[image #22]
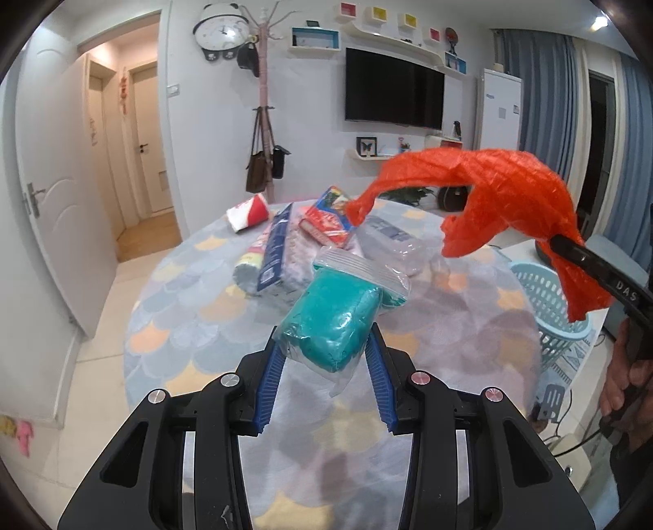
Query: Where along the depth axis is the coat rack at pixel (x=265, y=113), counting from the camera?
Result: 51.3 inches.
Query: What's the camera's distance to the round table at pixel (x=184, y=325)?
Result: The depth is 10.1 inches.
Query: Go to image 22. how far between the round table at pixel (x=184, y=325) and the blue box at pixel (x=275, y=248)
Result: I get 5.7 inches.
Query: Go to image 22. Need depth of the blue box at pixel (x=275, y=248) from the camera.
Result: Approximately 10.5 inches.
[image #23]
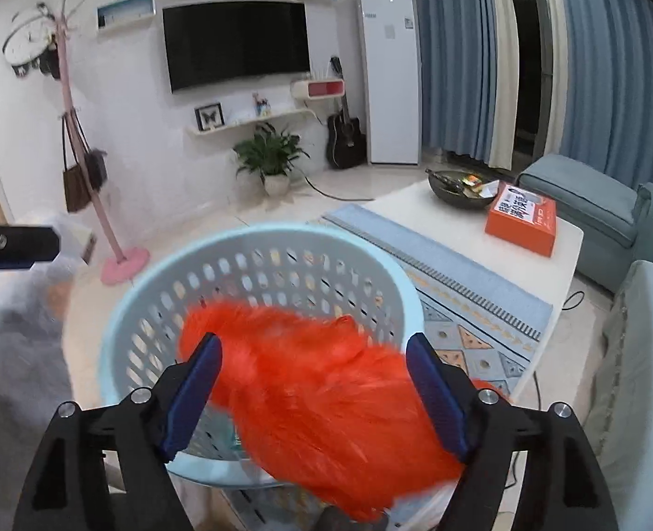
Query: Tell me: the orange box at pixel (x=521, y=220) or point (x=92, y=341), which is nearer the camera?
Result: It's the orange box at pixel (x=521, y=220).
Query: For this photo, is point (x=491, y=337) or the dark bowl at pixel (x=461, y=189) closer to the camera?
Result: Point (x=491, y=337) sits closer.
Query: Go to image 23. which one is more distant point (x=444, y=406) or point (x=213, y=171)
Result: Farther: point (x=213, y=171)
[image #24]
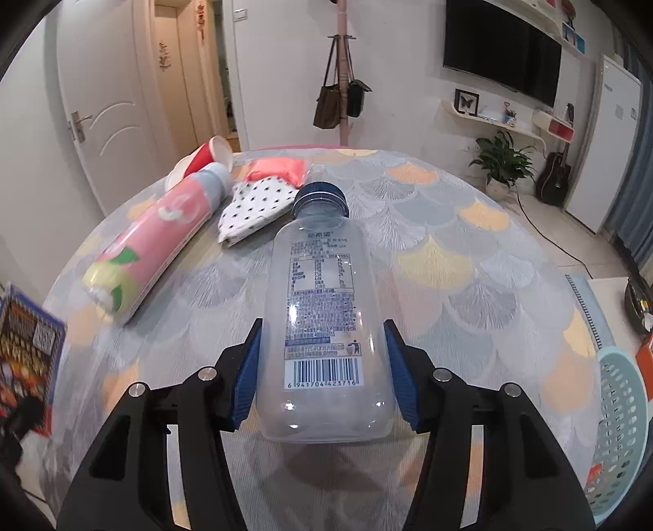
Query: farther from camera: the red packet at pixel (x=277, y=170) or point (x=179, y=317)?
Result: The red packet at pixel (x=277, y=170) is further away.
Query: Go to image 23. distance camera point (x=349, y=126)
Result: 92.3 inches.
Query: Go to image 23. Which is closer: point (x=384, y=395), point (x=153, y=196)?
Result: Point (x=384, y=395), I think.
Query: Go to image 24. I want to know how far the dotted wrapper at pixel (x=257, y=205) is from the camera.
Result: Approximately 8.0 inches.
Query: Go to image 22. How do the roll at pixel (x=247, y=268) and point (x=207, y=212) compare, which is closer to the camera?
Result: That would be the roll at pixel (x=247, y=268).
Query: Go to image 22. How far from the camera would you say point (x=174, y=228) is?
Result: Around 89.3 inches.
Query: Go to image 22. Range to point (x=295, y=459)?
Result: Roughly 5.9 inches.
